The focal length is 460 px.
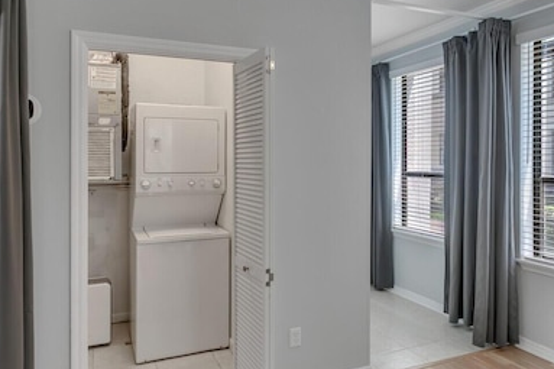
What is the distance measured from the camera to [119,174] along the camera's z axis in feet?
12.4

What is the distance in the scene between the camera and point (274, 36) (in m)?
2.69

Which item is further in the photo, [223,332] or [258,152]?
[223,332]

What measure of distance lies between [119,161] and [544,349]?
355 centimetres

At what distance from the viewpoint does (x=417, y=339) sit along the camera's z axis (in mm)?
3700

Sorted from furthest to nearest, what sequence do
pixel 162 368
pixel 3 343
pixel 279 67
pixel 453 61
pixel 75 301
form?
pixel 453 61
pixel 162 368
pixel 279 67
pixel 75 301
pixel 3 343

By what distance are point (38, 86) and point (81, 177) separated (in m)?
0.48

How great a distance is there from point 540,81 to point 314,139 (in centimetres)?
192

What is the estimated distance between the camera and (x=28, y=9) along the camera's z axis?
7.11ft

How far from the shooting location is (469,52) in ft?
12.1

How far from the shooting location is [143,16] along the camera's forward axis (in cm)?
239

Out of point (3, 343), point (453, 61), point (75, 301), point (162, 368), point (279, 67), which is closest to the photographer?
point (3, 343)

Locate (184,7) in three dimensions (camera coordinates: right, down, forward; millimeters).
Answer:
(-507, -970, 2476)

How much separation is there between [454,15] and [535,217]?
167 cm

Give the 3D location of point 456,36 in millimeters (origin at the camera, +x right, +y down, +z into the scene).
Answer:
(1525, -1257, 3839)

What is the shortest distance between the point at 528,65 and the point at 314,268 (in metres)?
2.30

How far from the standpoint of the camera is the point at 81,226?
2289mm

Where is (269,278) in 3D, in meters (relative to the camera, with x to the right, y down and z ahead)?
(-0.04, 0.46, 2.26)

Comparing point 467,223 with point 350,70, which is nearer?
point 350,70

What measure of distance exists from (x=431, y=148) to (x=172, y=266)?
2.77 meters

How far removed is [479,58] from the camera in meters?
3.60

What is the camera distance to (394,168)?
5.04m

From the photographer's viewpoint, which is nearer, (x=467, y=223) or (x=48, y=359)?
(x=48, y=359)
